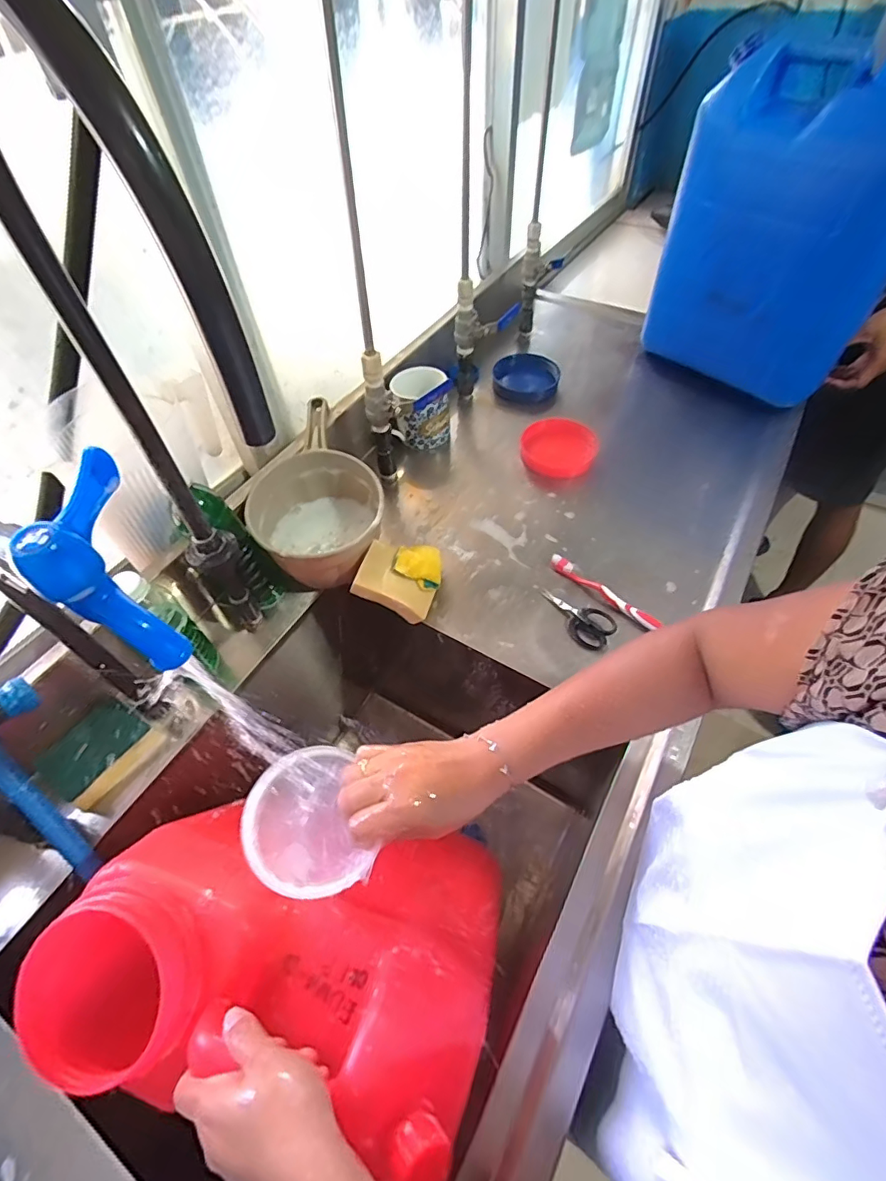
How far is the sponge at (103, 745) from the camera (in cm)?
57.0
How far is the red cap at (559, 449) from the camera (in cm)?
83.7
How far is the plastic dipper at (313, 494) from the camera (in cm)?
71.0
